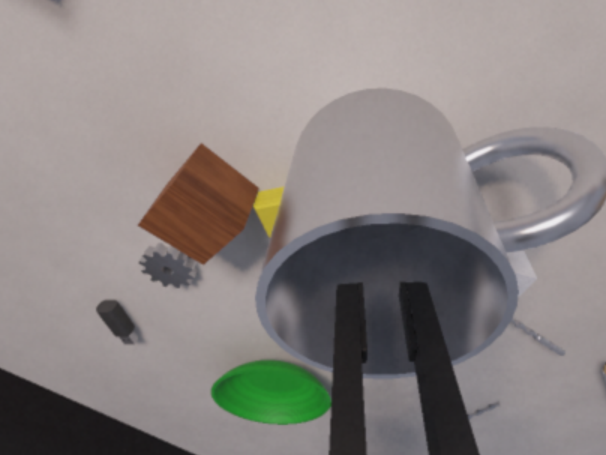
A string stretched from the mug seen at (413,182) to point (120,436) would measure 58.4 cm.
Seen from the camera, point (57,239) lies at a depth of 22.8 cm.
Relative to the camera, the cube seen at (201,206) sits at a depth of 15.6 cm.
